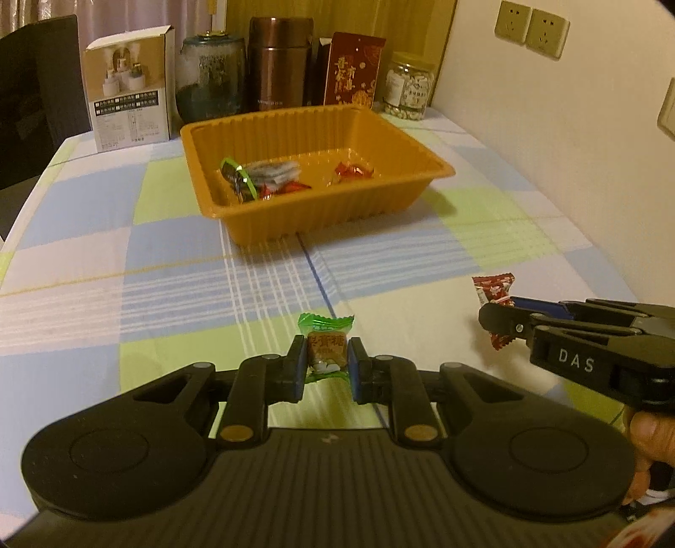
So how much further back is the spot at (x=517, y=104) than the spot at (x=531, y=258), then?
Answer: Approx. 5.4 inches.
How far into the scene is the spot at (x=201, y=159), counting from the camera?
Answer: Approx. 14.1 inches.
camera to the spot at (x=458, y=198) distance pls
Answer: Approx. 16.4 inches.
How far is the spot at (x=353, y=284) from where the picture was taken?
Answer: Approx. 11.2 inches.
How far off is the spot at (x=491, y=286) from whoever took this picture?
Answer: Approx. 7.9 inches.
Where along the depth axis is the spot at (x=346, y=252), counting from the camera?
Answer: Approx. 12.3 inches.
